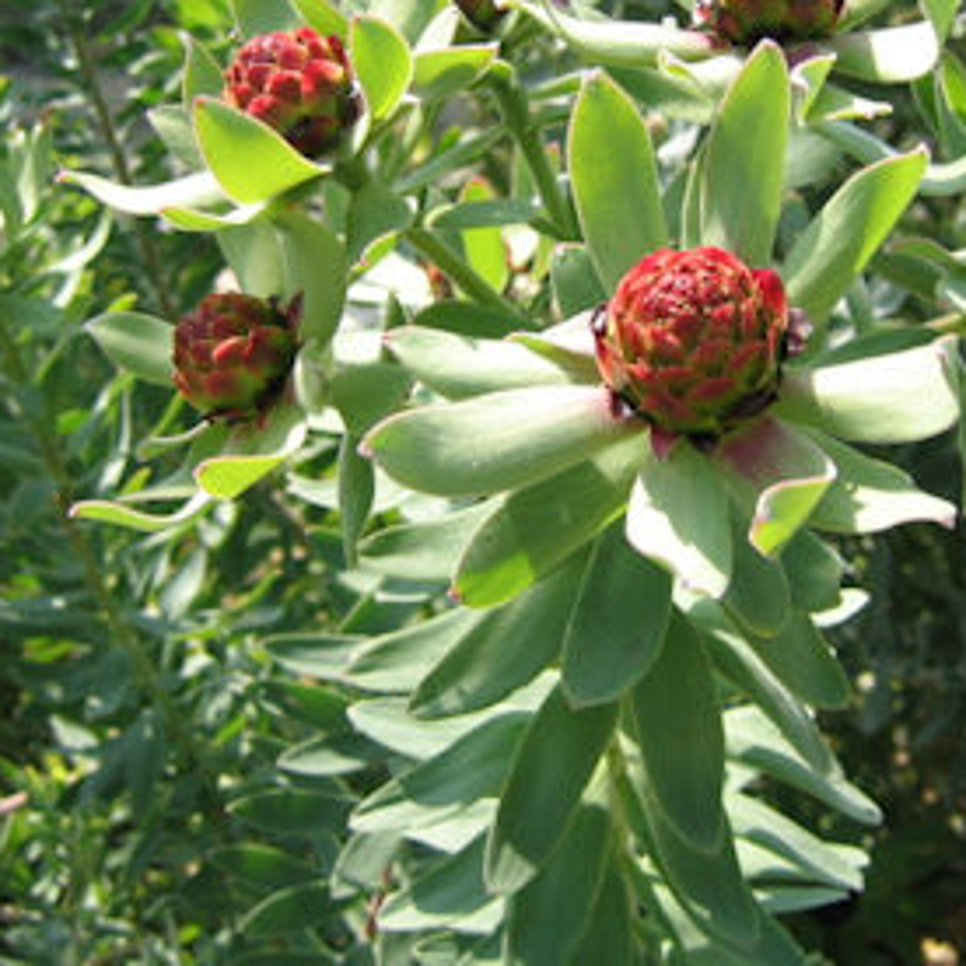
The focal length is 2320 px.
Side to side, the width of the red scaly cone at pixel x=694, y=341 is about 0.026 m.
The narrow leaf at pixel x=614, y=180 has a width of 0.012 m.
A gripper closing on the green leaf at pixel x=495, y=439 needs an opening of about 0.012 m.
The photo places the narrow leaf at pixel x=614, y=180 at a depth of 0.327 m.
